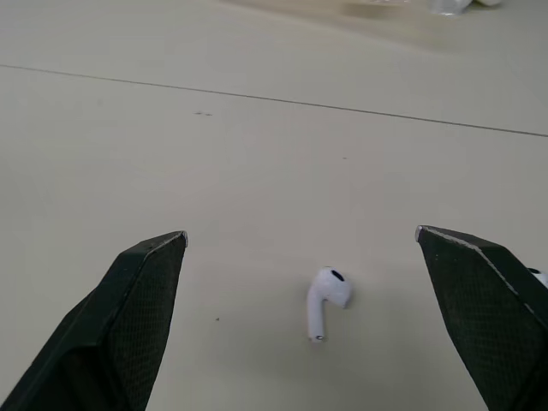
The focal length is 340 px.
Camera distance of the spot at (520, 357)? 6.1cm
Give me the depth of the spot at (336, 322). 13.3cm
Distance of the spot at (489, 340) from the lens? 6.9cm
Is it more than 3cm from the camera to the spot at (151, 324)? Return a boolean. True
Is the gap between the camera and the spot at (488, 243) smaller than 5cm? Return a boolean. False
